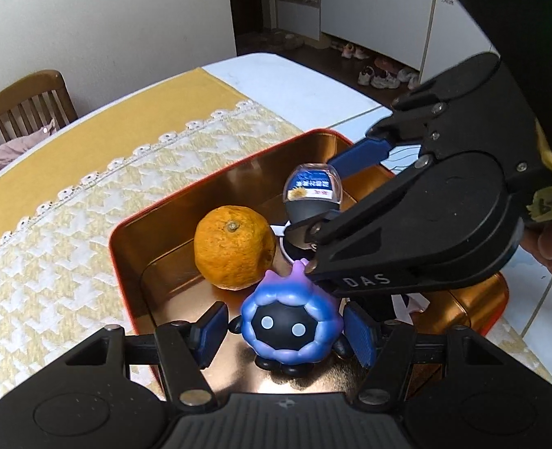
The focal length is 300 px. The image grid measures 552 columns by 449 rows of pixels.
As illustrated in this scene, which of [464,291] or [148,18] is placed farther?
[148,18]

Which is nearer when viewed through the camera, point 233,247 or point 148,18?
point 233,247

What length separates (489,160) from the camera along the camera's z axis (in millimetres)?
74

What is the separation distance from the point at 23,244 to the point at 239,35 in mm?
2890

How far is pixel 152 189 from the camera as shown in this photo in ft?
0.95

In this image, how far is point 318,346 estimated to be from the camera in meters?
0.12

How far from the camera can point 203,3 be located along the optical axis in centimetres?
93.6

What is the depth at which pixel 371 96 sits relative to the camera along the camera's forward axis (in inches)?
69.94

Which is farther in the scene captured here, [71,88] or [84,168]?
[71,88]

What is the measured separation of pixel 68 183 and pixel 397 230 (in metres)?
0.37

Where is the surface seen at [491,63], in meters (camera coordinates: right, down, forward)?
(0.095, -0.073, 0.097)

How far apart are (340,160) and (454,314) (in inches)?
5.35

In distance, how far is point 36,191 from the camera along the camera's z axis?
0.31 metres

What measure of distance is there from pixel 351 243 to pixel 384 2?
218.2 cm

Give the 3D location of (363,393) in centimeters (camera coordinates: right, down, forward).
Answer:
(1.9, 3.7, 5.9)

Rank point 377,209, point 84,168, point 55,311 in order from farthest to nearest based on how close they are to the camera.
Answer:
point 84,168 → point 55,311 → point 377,209

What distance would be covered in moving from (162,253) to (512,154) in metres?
0.22

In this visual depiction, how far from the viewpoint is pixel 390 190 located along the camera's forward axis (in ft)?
0.37

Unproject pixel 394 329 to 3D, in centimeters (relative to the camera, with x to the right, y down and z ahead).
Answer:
(4.0, 3.6, 9.5)

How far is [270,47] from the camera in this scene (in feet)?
7.44

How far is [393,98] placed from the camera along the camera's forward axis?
1.77 meters

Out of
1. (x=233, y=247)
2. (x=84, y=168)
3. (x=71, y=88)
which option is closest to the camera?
(x=233, y=247)

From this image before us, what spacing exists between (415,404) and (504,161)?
0.07 meters
